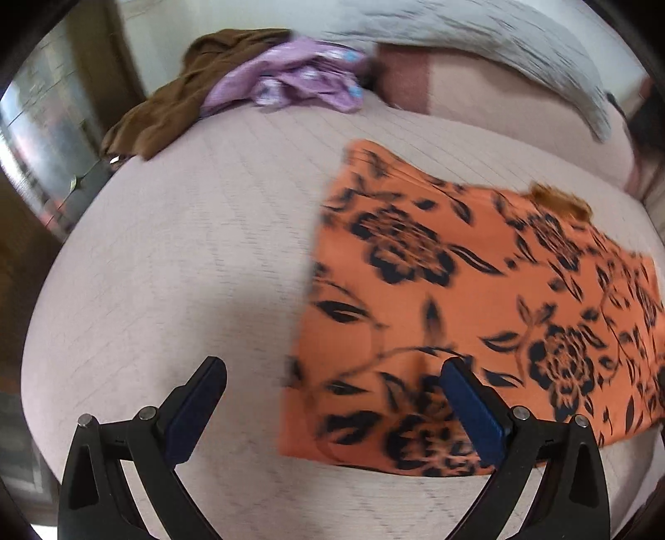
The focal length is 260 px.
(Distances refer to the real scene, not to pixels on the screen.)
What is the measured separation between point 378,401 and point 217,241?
7.65 inches

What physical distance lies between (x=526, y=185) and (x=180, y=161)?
0.517 metres

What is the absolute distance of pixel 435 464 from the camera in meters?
0.103

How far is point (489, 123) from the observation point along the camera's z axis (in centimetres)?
36.2

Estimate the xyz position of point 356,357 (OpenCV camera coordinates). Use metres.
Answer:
(0.013, 0.037, 0.126)

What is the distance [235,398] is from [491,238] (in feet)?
0.756

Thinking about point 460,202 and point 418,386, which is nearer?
point 418,386

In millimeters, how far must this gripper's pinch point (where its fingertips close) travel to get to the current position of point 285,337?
52

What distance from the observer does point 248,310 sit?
183 millimetres

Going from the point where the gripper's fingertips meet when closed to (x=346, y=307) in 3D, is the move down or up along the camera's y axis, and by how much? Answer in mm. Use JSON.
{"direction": "up", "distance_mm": 23}

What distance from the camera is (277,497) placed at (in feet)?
0.373

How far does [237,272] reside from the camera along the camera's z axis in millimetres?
201

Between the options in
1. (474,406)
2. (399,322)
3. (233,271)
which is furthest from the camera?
(233,271)

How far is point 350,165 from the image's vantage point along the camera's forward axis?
7.32 inches

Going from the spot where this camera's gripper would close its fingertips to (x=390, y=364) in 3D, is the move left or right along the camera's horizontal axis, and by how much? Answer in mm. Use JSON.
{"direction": "right", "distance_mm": 30}

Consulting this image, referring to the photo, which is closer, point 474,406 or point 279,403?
point 474,406

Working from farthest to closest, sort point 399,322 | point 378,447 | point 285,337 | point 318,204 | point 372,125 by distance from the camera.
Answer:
1. point 372,125
2. point 318,204
3. point 285,337
4. point 399,322
5. point 378,447

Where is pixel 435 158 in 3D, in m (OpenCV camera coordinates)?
(0.133, -0.164, 0.279)

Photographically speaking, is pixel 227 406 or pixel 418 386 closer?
pixel 418 386

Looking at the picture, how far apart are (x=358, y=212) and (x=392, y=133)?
0.220 meters

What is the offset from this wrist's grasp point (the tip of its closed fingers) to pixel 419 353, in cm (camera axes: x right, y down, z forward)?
(4.8, 0.2, 0.0)

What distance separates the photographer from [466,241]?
0.591 feet

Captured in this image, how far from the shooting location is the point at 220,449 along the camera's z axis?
13.0 centimetres

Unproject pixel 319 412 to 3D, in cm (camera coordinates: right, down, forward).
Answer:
(-0.6, 6.1, 11.3)

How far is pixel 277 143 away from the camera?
308 millimetres

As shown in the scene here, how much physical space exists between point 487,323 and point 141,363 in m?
0.262

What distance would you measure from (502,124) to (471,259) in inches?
16.88
